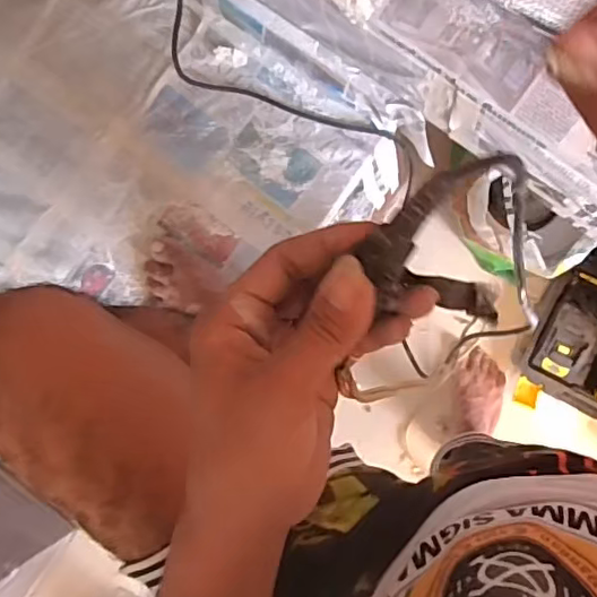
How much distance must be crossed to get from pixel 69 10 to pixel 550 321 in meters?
0.957

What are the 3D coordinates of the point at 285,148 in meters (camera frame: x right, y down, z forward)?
(-0.015, -0.201, 0.870)

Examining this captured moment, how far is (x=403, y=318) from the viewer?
29.7cm

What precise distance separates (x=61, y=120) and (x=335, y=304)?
76.3 centimetres

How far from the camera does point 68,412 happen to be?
41.1 centimetres

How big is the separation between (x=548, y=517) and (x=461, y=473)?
0.161 meters

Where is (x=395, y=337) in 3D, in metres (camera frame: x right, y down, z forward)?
(0.045, 0.018, 0.299)

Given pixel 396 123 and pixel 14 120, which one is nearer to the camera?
pixel 396 123

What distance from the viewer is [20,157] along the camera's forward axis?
3.028 ft

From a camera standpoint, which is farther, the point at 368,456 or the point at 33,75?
the point at 368,456

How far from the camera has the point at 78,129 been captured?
2.995ft

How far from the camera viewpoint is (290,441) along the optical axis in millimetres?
284

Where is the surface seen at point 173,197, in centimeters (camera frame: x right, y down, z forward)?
(-16.2, -13.6, 89.2)

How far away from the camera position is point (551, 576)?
33.7cm

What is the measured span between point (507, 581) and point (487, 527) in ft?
0.231

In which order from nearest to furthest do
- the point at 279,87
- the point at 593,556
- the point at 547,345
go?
1. the point at 593,556
2. the point at 279,87
3. the point at 547,345

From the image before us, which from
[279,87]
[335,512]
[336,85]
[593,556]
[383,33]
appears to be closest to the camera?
[593,556]

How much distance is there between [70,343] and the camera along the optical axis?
1.381ft

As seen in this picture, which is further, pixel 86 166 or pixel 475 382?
pixel 475 382

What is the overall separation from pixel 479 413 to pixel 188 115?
0.782 meters

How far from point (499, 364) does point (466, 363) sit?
0.223ft

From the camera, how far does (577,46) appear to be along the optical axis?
0.186 metres

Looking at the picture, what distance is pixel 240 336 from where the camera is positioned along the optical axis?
0.297 metres
